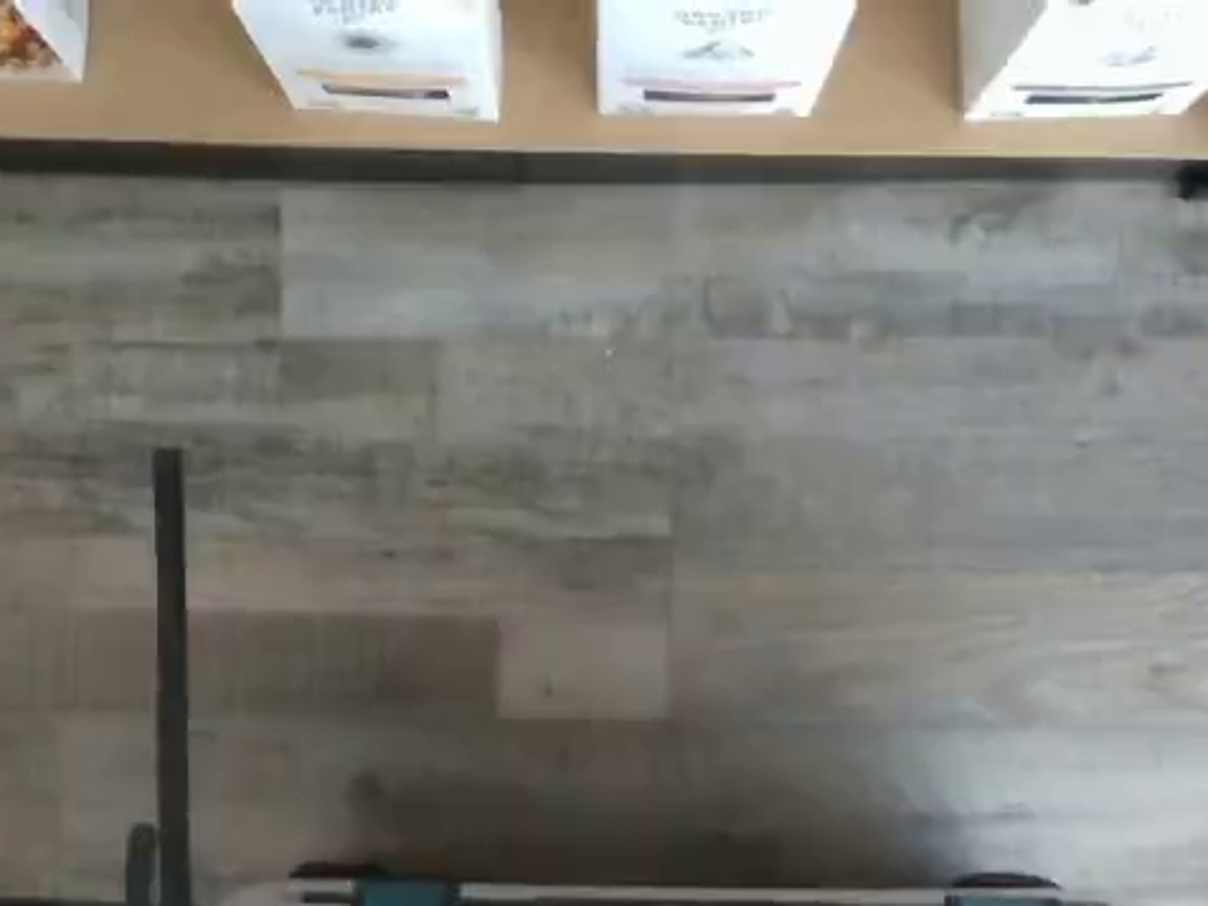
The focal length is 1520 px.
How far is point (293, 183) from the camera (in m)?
0.964
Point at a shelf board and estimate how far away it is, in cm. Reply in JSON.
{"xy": [176, 74], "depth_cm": 89.2}
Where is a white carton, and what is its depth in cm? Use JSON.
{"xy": [384, 57], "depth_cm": 78.9}
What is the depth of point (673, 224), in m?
0.950
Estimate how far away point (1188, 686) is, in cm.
93.5
